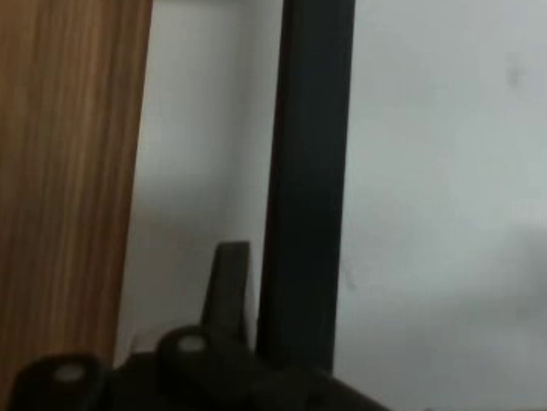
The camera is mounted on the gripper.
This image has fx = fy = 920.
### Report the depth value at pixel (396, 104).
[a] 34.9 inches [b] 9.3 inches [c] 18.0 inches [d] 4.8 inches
b

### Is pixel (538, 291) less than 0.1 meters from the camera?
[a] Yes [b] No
b

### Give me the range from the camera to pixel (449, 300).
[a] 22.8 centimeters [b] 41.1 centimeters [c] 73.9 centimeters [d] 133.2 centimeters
a

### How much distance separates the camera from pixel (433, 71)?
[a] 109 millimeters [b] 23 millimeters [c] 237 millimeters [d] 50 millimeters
c

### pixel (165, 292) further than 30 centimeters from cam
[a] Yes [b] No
b

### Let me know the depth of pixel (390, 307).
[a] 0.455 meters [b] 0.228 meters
b

